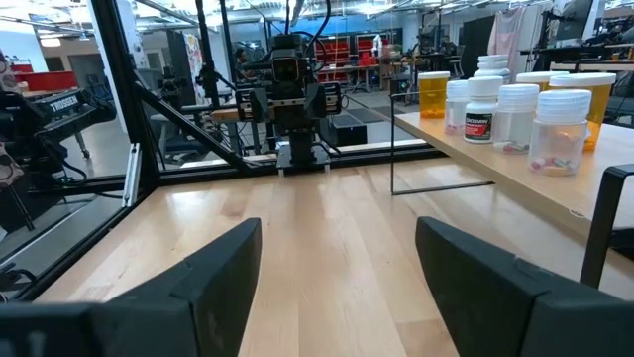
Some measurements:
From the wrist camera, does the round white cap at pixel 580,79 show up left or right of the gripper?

Right

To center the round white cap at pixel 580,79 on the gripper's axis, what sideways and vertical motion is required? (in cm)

21.4 centimeters right / 4.0 centimeters up

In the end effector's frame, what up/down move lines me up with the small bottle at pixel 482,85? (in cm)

2.9 centimeters up

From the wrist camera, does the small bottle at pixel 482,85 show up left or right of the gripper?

Right

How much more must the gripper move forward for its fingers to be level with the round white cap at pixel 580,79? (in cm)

About 18.8 centimeters

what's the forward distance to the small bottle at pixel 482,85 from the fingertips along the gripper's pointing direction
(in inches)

About 10.3 inches

